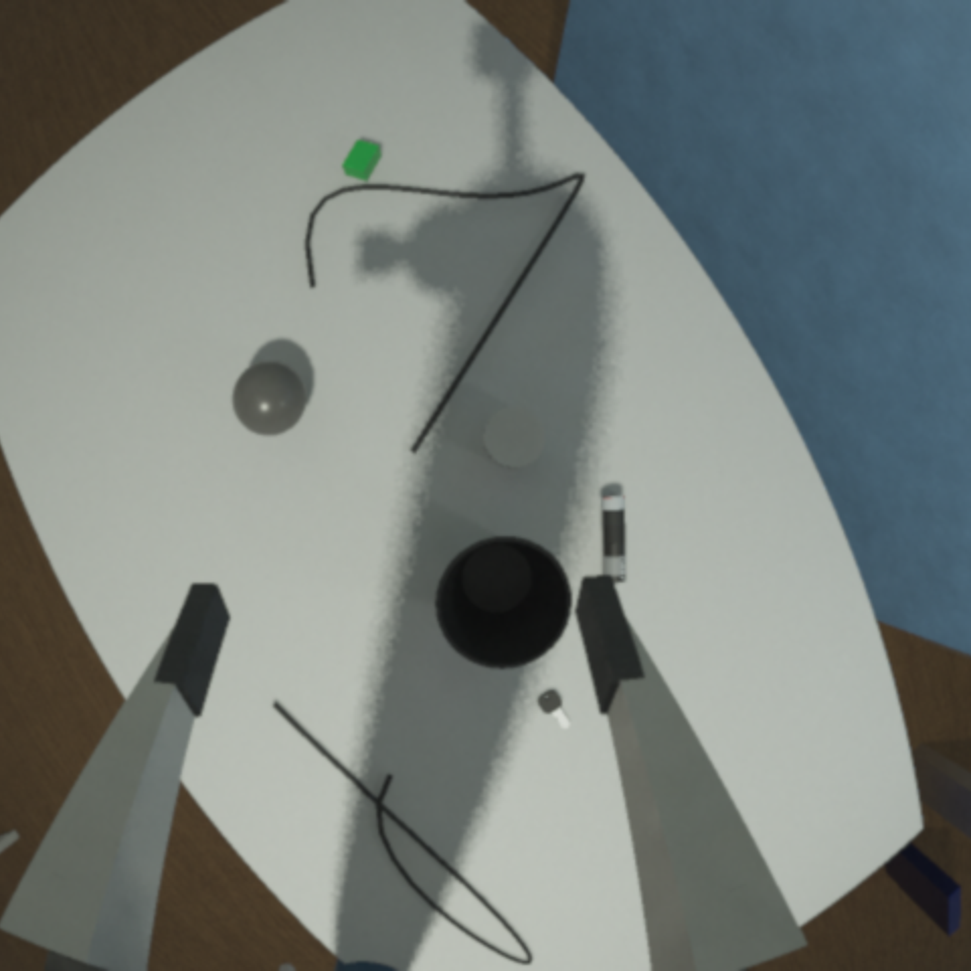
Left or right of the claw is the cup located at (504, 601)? right
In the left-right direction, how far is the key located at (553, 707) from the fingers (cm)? right by 10.9 cm
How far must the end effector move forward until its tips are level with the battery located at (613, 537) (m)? approximately 0.200 m
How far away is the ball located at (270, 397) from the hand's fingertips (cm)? approximately 26.9 cm
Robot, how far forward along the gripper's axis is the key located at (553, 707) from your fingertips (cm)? approximately 13.6 cm
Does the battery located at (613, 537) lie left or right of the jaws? right
